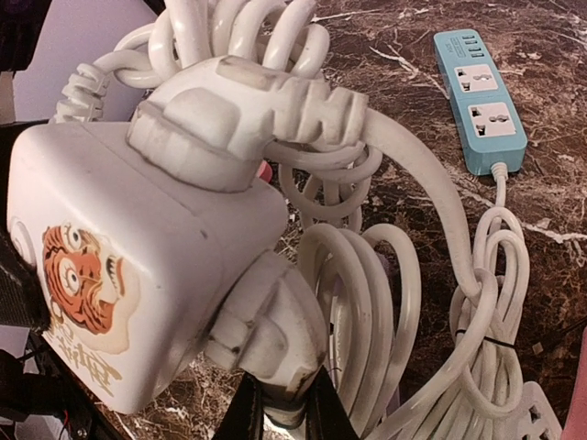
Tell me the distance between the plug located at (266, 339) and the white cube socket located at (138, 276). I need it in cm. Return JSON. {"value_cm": 3.3}
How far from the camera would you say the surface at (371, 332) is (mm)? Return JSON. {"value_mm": 99}
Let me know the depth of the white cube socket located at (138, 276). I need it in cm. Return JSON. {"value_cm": 4.6}
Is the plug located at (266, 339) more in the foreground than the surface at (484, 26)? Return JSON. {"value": true}
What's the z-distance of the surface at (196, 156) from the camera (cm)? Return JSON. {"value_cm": 6.2}
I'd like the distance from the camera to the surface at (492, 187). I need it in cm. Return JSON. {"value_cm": 21.3}
